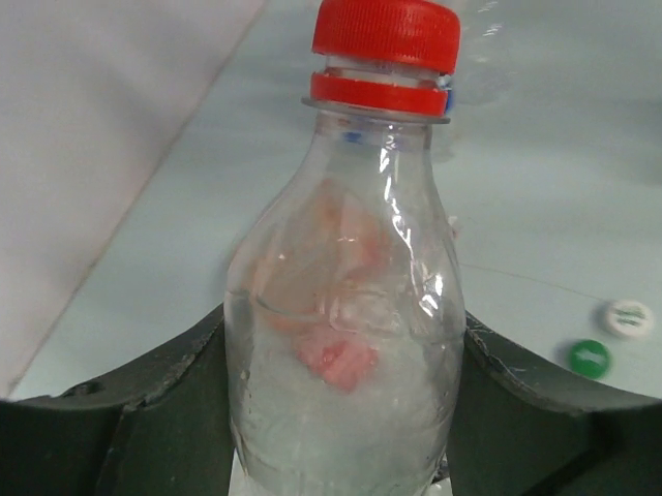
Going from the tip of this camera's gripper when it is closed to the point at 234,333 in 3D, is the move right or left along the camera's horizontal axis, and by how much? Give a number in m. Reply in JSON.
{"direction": "left", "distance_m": 0.027}

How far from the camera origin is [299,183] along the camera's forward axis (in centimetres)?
9.7

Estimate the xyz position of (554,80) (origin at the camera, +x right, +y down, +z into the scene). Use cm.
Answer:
(24.3, -18.2, 46.8)

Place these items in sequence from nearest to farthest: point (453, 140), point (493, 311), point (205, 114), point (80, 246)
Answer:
point (493, 311), point (453, 140), point (80, 246), point (205, 114)

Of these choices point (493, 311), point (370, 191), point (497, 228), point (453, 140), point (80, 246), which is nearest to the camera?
point (370, 191)

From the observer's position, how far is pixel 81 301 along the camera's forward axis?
0.60 m

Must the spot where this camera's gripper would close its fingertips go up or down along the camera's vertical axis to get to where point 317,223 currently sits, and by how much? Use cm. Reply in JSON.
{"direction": "up", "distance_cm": 2.3}

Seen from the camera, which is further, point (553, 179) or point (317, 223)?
point (553, 179)

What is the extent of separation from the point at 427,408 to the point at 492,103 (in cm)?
46.2

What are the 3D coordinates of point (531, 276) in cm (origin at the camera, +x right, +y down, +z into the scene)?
(17.7, 2.5, 38.4)

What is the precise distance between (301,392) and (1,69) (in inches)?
23.40

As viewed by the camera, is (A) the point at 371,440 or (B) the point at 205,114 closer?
(A) the point at 371,440

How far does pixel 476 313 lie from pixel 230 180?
0.36m

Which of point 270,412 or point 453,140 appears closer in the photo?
point 270,412

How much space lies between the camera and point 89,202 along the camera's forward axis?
619 millimetres

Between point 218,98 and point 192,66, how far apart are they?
0.221ft

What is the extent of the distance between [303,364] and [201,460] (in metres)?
0.03

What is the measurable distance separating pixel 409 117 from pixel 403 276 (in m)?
0.03

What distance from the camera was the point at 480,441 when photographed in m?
0.09

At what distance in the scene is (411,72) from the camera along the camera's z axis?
0.268ft

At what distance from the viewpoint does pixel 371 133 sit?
0.287ft

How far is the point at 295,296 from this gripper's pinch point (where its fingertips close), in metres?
0.06

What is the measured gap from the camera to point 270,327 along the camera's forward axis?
95 millimetres

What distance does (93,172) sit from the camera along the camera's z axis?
0.61 meters

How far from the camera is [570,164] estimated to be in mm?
417

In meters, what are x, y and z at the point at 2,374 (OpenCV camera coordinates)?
(-0.418, 0.161, 0.581)

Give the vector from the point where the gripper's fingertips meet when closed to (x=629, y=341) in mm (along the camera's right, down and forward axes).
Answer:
(227, 55, 182)
